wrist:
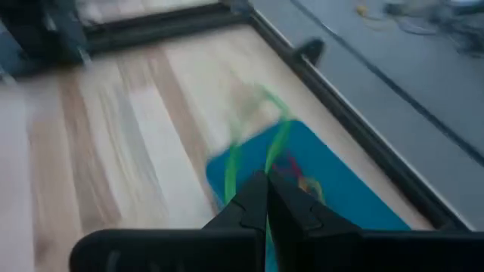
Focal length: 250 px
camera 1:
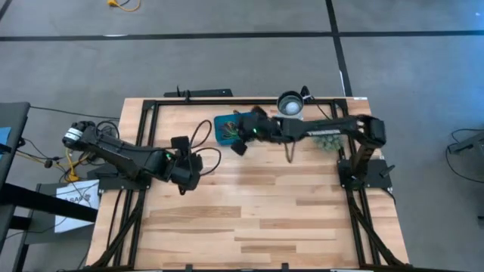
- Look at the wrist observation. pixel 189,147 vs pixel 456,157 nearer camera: pixel 189,147
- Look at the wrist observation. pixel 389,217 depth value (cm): 23
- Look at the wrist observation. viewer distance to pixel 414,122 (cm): 157
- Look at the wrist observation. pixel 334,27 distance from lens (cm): 215
